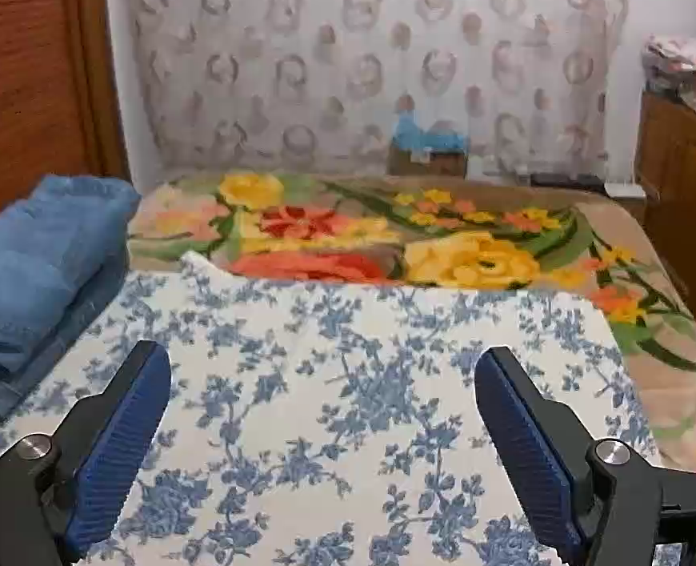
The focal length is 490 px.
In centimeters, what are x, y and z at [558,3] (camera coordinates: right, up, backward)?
(89.7, 112.3, -167.0)

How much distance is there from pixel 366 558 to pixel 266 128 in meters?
2.12

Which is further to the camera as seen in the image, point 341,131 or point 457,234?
point 341,131

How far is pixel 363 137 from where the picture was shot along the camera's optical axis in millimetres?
2139

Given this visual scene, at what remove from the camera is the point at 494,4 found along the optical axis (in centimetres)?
174.5

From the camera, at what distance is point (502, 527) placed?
11.15 inches

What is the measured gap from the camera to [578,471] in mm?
76

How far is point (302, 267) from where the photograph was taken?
3.604 feet

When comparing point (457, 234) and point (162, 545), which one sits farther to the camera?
point (457, 234)

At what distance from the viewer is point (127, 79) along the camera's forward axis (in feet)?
6.84

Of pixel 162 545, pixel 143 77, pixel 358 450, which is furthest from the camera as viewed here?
pixel 143 77

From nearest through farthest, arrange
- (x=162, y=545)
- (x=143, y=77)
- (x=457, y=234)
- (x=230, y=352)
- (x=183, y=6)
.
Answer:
(x=162, y=545), (x=230, y=352), (x=457, y=234), (x=183, y=6), (x=143, y=77)

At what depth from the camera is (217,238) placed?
121.3cm

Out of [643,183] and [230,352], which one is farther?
[643,183]

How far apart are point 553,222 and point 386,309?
0.94 m

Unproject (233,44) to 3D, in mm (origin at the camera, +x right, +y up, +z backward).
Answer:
(-511, 1054, -1967)

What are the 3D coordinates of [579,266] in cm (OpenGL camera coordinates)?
(53.9, 2.6, -105.8)

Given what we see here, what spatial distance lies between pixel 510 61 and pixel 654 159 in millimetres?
780

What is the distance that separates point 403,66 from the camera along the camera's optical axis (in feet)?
6.41

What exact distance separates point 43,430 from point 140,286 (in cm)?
22.6

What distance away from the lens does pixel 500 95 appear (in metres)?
1.94

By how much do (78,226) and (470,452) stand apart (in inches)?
16.27

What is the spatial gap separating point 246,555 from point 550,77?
6.870ft
